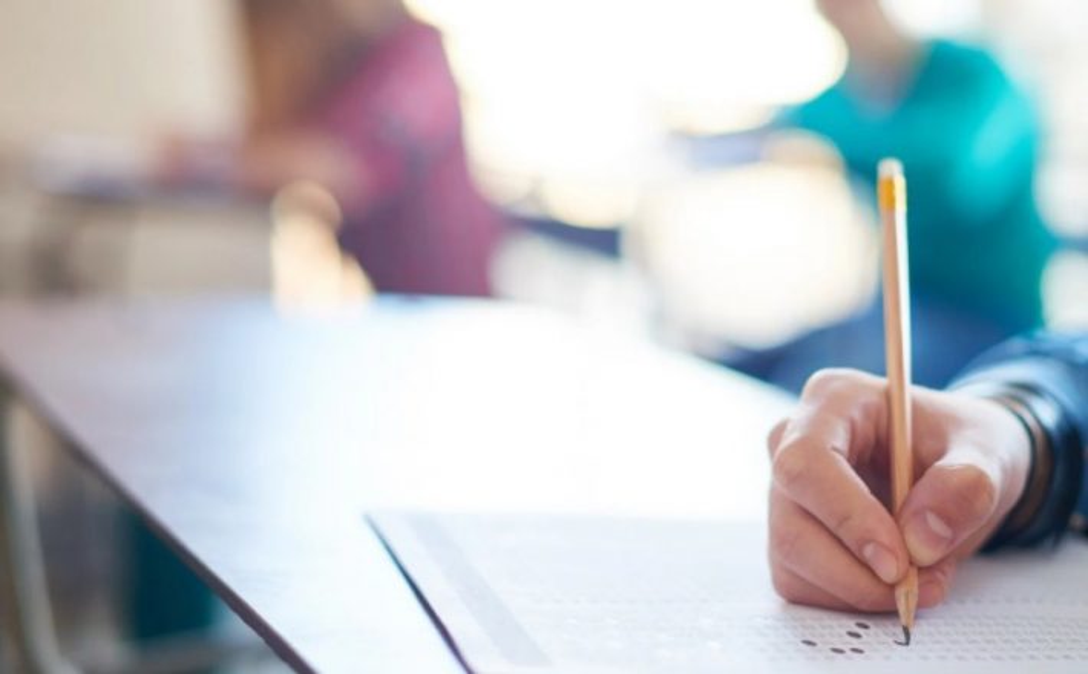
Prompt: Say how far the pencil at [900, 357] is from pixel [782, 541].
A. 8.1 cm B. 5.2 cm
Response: A. 8.1 cm

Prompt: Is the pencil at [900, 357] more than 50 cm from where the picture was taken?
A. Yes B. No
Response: A. Yes

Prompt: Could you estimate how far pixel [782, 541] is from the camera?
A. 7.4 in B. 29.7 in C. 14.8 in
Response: B. 29.7 in

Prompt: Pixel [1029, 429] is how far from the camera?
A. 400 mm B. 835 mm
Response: B. 835 mm

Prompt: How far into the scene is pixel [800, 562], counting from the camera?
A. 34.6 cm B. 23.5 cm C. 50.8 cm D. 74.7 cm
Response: D. 74.7 cm

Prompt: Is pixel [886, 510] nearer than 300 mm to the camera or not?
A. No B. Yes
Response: A. No

